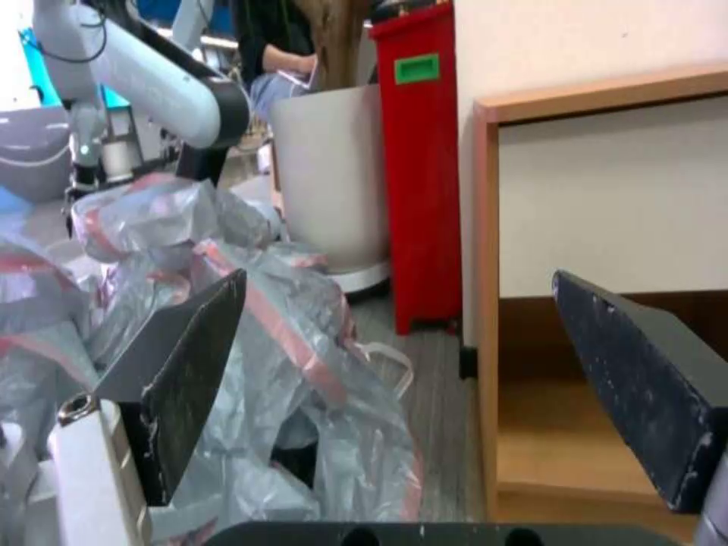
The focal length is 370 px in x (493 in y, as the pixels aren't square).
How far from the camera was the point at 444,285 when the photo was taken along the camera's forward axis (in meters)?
0.969

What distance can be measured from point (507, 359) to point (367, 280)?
0.508m

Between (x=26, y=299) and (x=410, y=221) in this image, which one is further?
(x=410, y=221)

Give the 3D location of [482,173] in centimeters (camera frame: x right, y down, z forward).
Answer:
(13.9, -9.0, 44.8)

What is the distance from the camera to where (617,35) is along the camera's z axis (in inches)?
24.53

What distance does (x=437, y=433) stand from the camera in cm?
71.0

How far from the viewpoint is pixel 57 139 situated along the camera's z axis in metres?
3.669

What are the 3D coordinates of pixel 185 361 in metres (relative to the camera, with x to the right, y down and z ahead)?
(-0.043, 0.016, 0.087)

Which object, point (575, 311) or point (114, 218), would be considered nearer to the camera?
point (575, 311)

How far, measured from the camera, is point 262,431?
0.548m

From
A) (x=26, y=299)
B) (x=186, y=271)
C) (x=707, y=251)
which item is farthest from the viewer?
(x=186, y=271)

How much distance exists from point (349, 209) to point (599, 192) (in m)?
0.736

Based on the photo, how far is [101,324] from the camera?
66.2cm

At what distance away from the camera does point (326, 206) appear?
1.053m

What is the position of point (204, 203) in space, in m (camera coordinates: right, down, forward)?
(-0.373, -0.119, 0.845)

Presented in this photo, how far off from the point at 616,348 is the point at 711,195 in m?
0.390

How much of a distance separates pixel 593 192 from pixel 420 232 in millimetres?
553

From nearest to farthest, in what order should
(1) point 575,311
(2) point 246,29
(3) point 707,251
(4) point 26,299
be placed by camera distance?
(1) point 575,311 → (3) point 707,251 → (4) point 26,299 → (2) point 246,29

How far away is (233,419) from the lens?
0.570 metres

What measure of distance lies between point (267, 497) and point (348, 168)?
0.736 meters

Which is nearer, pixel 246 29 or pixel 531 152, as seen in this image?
pixel 531 152

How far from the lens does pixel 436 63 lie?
2.692 feet

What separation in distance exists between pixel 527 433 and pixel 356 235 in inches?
25.30
